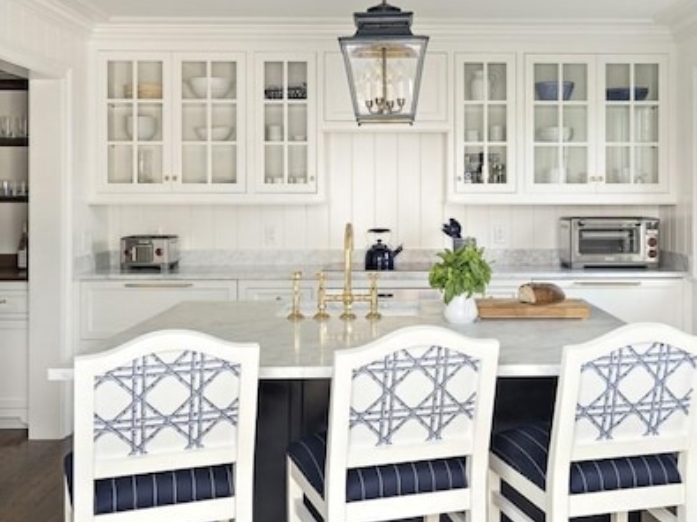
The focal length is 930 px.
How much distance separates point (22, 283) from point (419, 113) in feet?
8.20

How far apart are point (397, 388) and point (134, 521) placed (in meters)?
0.74

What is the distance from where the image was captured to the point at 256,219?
6088 millimetres

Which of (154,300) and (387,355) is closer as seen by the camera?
(387,355)

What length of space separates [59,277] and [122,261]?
650 mm

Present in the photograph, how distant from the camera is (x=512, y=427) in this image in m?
2.89

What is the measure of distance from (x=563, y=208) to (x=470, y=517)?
3782 millimetres

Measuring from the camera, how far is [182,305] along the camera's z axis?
155 inches

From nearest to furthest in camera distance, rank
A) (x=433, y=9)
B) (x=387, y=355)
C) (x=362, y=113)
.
(x=387, y=355)
(x=362, y=113)
(x=433, y=9)

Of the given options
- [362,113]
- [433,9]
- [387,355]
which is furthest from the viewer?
[433,9]

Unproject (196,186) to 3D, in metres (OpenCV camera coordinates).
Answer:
(-0.91, -0.45, 5.72)

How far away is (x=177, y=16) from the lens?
217 inches

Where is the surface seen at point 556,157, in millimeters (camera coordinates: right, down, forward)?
(1283, -636, 5640)

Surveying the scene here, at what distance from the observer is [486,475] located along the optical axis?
8.28 ft

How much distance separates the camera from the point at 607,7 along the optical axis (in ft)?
16.7

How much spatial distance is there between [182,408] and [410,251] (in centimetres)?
375

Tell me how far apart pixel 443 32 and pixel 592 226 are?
4.86 ft

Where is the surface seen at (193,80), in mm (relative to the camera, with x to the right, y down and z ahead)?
(-936, -1096, 5712)

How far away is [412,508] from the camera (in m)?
2.45

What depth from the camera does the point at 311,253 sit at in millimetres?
6057

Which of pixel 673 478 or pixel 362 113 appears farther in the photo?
pixel 362 113

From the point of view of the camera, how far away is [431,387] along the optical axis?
2392mm

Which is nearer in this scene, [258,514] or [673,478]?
[673,478]
